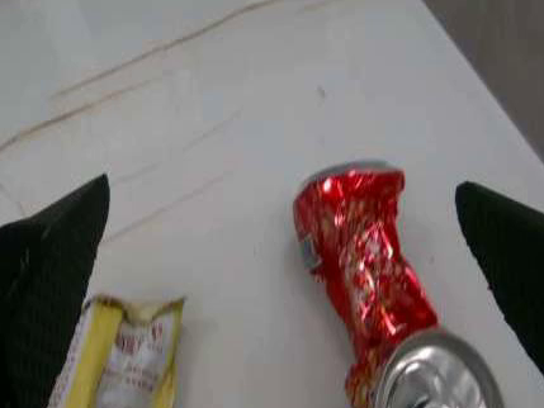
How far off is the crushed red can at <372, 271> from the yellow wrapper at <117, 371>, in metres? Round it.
~0.13 metres
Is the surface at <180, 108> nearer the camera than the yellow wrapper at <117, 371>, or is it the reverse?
the yellow wrapper at <117, 371>
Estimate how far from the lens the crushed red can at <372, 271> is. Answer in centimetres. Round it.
~20 centimetres
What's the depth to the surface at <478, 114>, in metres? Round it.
~0.29 metres
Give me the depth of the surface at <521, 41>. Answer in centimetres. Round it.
~103 centimetres
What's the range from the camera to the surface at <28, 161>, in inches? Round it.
~12 inches
